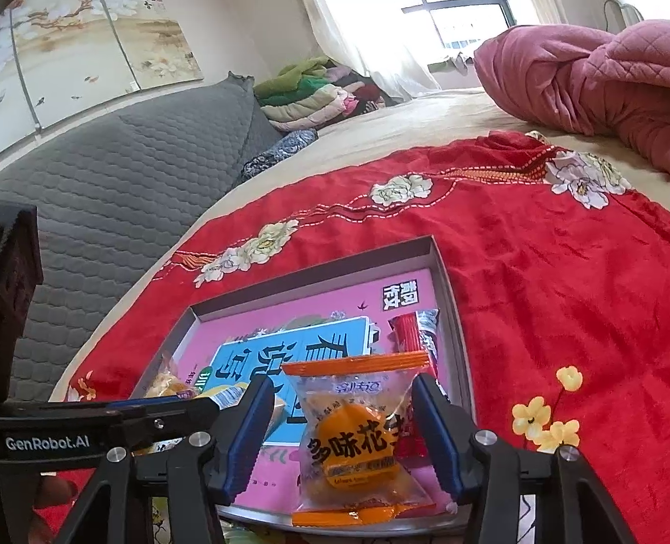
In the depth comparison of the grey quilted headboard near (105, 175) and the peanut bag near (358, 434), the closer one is the peanut bag.
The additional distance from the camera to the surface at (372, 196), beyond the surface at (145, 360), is 11.6 centimeters.
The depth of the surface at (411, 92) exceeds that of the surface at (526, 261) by 189.0 centimeters.
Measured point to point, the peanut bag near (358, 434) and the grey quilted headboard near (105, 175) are 100.9 centimeters apart.
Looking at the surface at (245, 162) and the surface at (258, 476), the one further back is the surface at (245, 162).
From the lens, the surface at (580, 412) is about 10.7 centimeters away.
